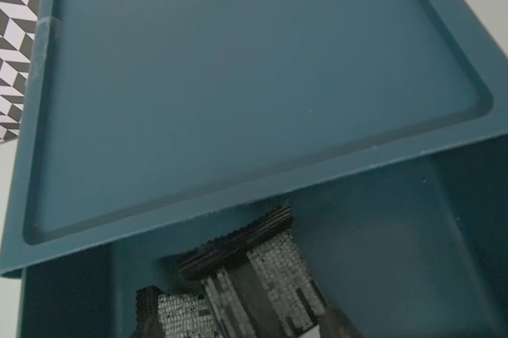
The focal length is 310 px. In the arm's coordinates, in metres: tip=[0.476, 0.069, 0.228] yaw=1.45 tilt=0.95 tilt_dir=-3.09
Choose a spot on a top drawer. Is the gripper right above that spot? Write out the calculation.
Top drawer: pixel (262, 52)
Going straight down, the gripper lands at: (232, 322)
Error right in the picture ≈ 0.016 m
Error up in the picture ≈ 0.091 m
Picture right, in the arm's axes = (cos(yaw), sin(yaw)) = (cos(1.45), sin(1.45)) = (0.121, 0.993)
Picture up, in the arm's axes = (-sin(yaw), cos(yaw)) = (-0.993, 0.121)
Move = error right × picture right + error up × picture up = 0.016 × (0.121, 0.993) + 0.091 × (-0.993, 0.121) = (-0.088, 0.027) m
New position = tip + move = (0.476, 0.069) + (-0.088, 0.027) = (0.388, 0.096) m
Distance to move = √((-0.088)² + 0.027²) = 0.092 m
Lined up (within 0.02 m)? 0.092 ≥ 0.02, so no
